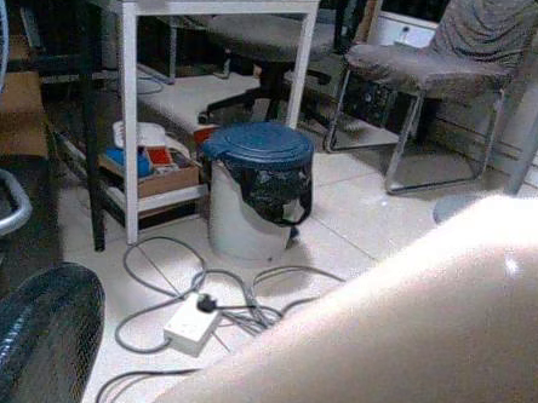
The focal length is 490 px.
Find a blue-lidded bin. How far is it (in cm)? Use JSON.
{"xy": [262, 160], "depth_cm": 106.6}
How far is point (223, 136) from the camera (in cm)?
113.0
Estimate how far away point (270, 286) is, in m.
1.163
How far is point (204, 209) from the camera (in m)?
1.399
